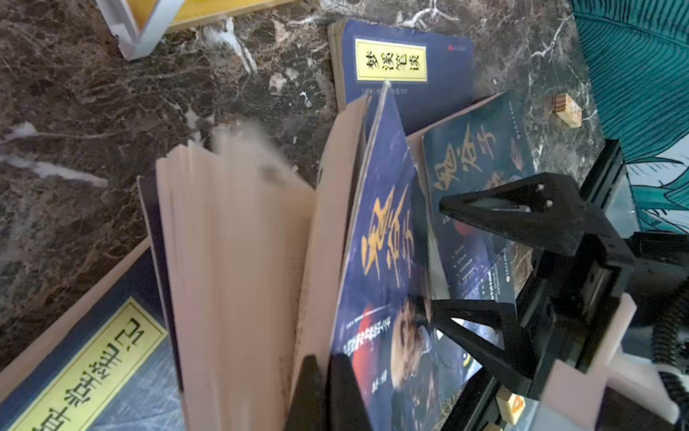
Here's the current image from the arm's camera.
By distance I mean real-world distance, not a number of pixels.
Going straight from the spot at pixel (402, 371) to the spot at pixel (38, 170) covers 0.208 meters.
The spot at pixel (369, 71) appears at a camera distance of 0.281 meters.
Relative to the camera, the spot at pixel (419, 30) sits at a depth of 0.339 meters.
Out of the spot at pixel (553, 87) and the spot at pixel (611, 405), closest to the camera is the spot at pixel (611, 405).
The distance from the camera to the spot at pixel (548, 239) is 0.208 meters.
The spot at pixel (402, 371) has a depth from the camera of 0.200 meters.
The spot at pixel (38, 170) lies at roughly 0.161 meters from the camera.
